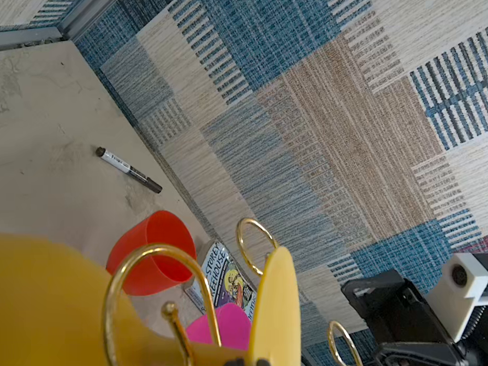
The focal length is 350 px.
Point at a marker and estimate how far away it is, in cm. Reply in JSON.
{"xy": [103, 152], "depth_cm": 60.5}
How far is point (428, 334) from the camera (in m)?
0.368
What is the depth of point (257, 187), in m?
0.783
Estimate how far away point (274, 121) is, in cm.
71.4
